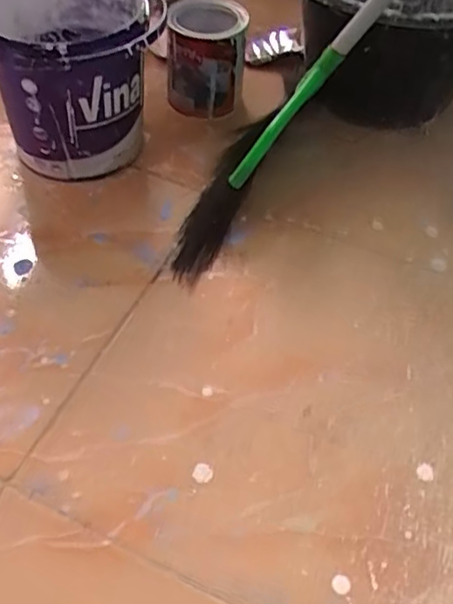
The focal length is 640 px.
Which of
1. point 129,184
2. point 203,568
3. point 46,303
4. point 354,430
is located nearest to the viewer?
point 203,568

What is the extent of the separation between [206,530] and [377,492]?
14.8 cm

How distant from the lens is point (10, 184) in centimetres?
76.0

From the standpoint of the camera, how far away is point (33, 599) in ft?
1.602

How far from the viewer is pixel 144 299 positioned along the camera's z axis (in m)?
0.665

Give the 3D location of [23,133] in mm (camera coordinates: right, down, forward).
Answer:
(-239, -199, 735)

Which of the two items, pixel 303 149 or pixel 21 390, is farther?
pixel 303 149

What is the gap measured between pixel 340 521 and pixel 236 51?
57.4 cm

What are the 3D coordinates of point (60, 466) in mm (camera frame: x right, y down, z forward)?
(-141, 140, 545)

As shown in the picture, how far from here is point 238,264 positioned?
703mm

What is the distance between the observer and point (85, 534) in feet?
1.695

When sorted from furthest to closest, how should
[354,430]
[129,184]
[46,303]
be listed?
[129,184] → [46,303] → [354,430]

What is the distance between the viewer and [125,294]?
67.1 cm

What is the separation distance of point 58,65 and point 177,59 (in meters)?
0.224

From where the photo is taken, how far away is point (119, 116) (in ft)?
2.369

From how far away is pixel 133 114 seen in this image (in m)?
0.753

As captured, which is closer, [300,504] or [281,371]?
[300,504]

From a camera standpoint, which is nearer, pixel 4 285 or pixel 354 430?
pixel 354 430

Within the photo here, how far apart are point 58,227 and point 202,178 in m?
0.188

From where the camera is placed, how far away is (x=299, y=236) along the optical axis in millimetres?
742

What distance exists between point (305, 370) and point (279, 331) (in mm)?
57

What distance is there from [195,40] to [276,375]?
0.433m

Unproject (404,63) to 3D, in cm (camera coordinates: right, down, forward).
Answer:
(21.9, -29.4, 78.2)
